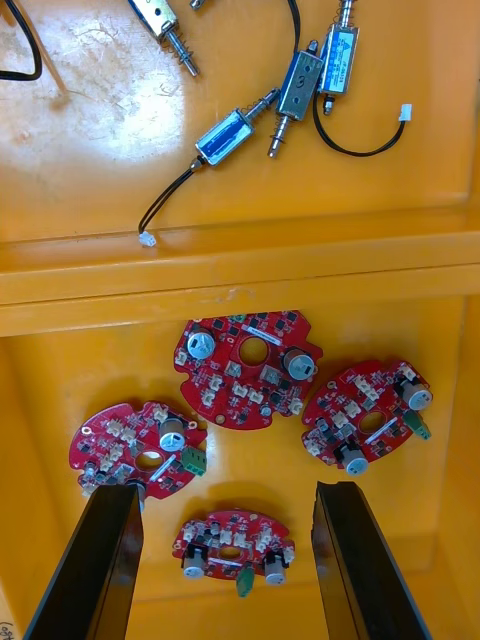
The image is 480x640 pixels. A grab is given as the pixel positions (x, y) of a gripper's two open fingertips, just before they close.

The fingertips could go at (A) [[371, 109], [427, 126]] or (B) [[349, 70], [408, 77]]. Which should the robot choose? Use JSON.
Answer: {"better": "A", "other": "misses"}

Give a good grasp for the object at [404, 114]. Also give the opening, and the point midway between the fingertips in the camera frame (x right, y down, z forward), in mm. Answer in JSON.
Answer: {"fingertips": [[355, 110], [440, 135]], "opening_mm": 52, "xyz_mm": [94, -104, 217]}

